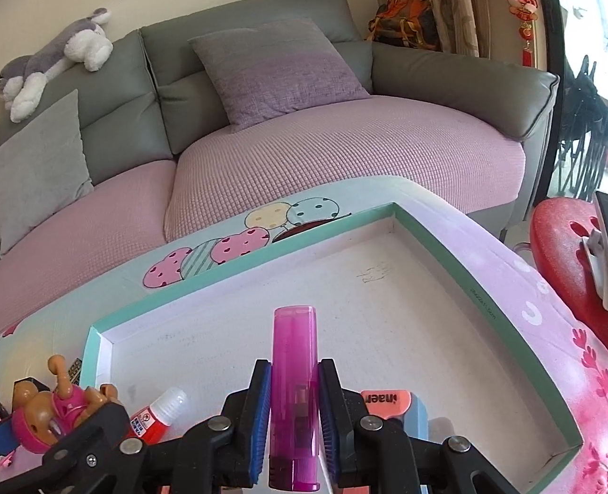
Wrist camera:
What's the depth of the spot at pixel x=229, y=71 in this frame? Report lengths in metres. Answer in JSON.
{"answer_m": 0.666}
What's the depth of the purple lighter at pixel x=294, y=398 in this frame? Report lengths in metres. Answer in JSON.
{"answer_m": 0.103}
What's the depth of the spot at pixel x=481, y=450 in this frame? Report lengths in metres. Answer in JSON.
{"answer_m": 0.109}
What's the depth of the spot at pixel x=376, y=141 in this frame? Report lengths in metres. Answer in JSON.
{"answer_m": 0.479}
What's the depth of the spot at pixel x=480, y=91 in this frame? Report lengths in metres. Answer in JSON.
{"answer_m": 0.568}
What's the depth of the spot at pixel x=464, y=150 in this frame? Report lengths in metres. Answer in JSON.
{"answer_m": 0.492}
